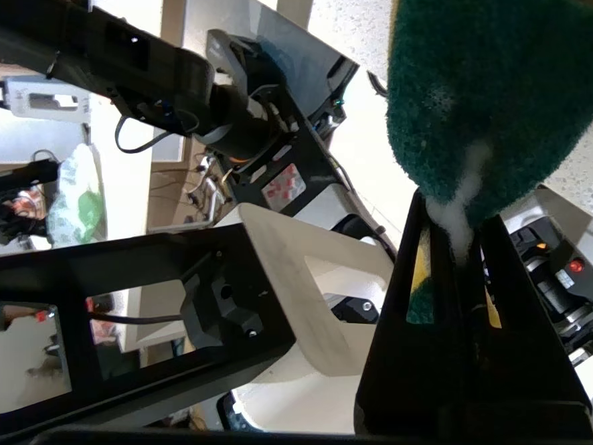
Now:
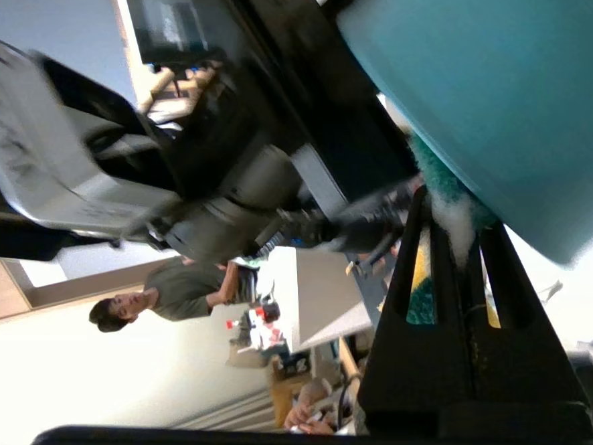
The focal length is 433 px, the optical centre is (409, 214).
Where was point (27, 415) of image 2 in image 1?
out of view
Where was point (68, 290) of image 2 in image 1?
out of view
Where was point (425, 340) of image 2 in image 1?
on the gripper
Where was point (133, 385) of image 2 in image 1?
out of view
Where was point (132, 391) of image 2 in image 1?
out of view
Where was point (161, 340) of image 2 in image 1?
out of view
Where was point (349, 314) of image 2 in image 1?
hidden
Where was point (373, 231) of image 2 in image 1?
[258, 133]
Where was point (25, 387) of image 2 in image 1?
out of view
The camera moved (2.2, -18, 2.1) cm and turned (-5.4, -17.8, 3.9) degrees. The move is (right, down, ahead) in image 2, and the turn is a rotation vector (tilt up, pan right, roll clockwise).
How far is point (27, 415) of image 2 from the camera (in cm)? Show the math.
Match in image 1: out of view, so can't triangulate
Depth ≈ 309.8 cm
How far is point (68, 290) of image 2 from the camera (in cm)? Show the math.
Match in image 1: out of view, so can't triangulate
Depth ≈ 303.9 cm
